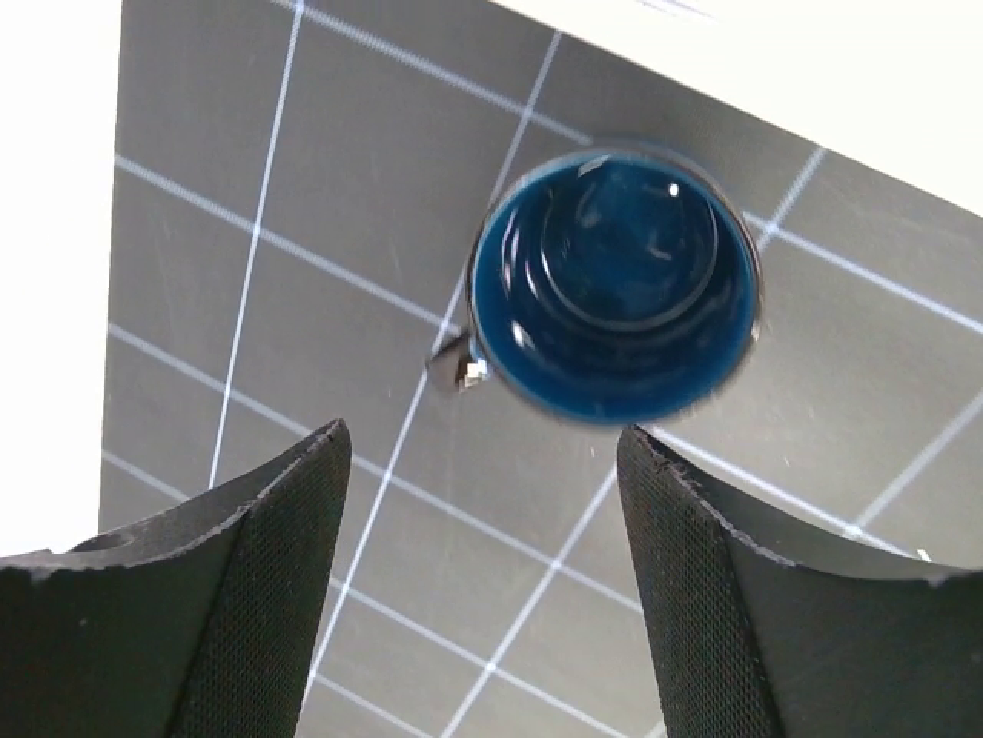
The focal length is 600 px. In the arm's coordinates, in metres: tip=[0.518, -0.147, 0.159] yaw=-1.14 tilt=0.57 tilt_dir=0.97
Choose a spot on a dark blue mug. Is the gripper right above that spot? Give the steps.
Dark blue mug: at (616, 268)
Going straight down, the gripper lands at: (584, 297)
Offset right in the image ≈ 0.013 m
Offset up in the image ≈ 0.015 m
Image right, in the arm's axes = (cos(yaw), sin(yaw)) = (cos(-1.14), sin(-1.14)) = (0.418, -0.909)
Image up, in the arm's axes = (-sin(yaw), cos(yaw)) = (0.909, 0.418)
Move = offset right × image right + offset up × image up = 0.013 × (0.418, -0.909) + 0.015 × (0.909, 0.418) = (0.019, -0.006) m
Target = tip + move = (0.518, -0.147) + (0.019, -0.006) = (0.537, -0.153) m
Length of the move = √(0.019² + (-0.006)²) = 0.01992 m
Lined up (within 0.02 m)? 0.01992 < 0.02, so yes
